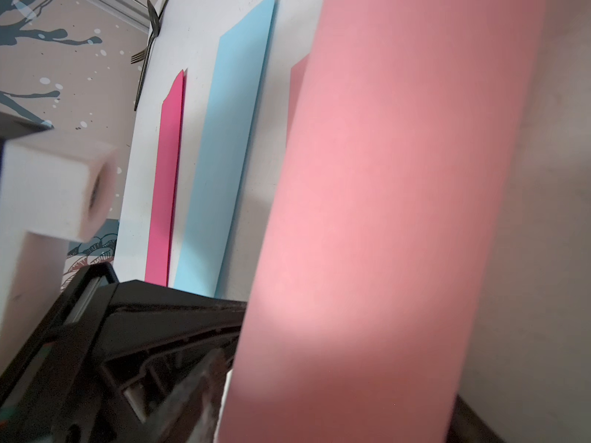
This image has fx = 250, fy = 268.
[request] I wonder if the spot at (x=257, y=114) is further away from the camera than the spot at (x=583, y=61). Yes or no?
[reply] yes
[request] Compare the spot at (x=171, y=423) with the spot at (x=38, y=38): which one is closer to the camera?
[reply] spot at (x=171, y=423)
[request] Distance from camera to the spot at (x=199, y=108): does it exceed 70 centimeters? Yes or no?
[reply] no
[request] Work out how far the spot at (x=56, y=75) is from the camera's viewpoint. (in centimetres) Just the number.
[reply] 54.9
[request] How far is the spot at (x=56, y=75) away from the spot at (x=171, y=423)? (in centimetres) Just the number.
[reply] 74.8
[request] Give me the depth of the spot at (x=29, y=20). (in centimetres) Just the number.
[reply] 51.6
